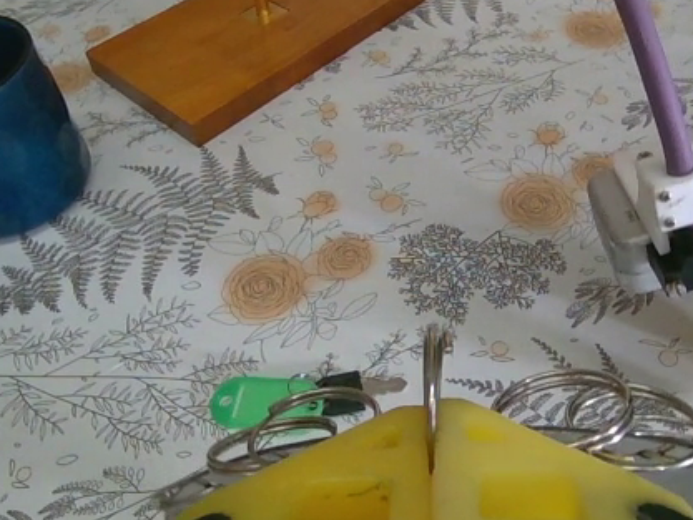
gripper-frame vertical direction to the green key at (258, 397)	down
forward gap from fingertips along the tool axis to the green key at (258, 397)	136 mm
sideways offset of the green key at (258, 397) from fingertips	left: 70 mm
